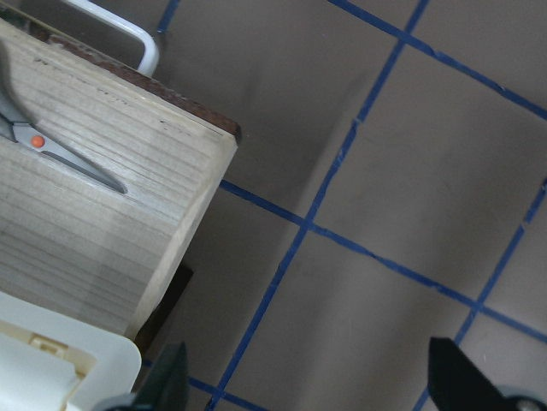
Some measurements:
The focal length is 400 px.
| the scissors seen at (15, 128) offset left or right of the fingertips (inches; count right as positive) | -9 |
| the scissors seen at (15, 128) depth along approach from the fingertips (inches) | 7 |
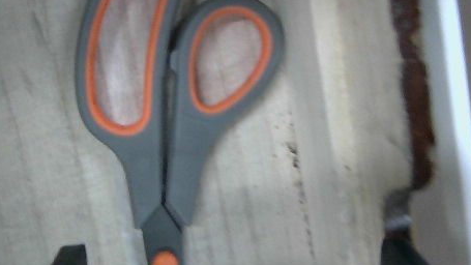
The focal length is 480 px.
| the scissors seen at (162, 149) offset left or right of the fingertips (inches; use signs: + is right) | -1 |
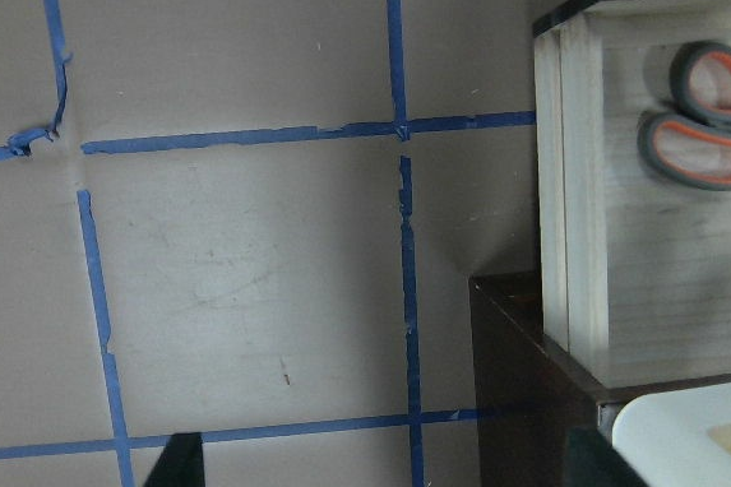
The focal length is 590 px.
| the scissors offset left or right of the fingertips (inches; use signs: + is right) | +8 |
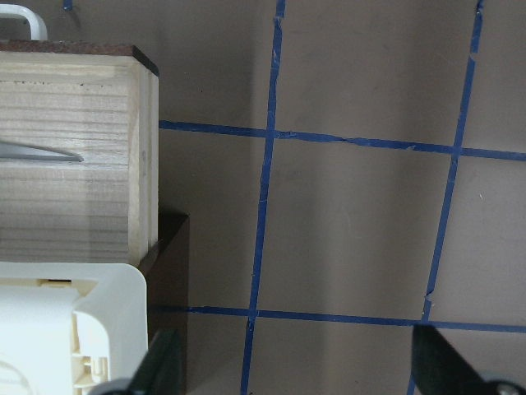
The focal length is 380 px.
| the scissors seen at (10, 150) offset left or right of the fingertips (inches; count right as positive) | -10 |
